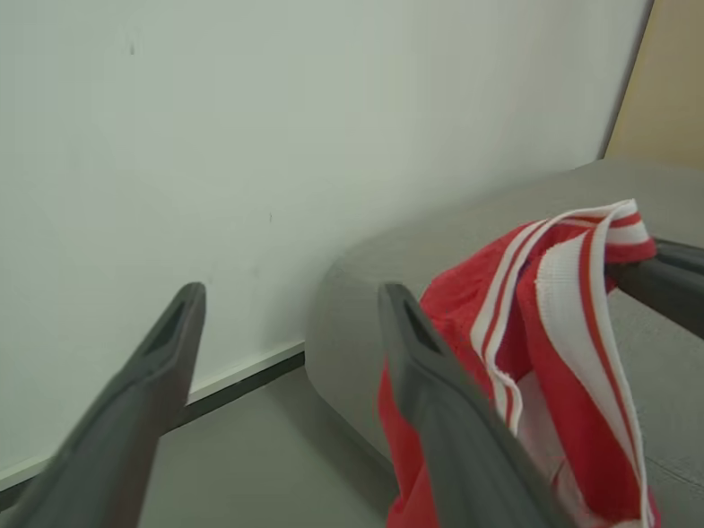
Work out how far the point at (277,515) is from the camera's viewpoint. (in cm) Roughly 60.9 cm
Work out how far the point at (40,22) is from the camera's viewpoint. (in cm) Roughly 39.3 cm
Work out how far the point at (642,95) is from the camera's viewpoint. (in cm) Roughly 118.1 cm
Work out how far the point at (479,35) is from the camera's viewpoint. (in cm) Roughly 87.0 cm
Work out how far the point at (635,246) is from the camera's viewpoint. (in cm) Roughly 18.3 cm
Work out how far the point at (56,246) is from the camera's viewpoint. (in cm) Roughly 47.7 cm
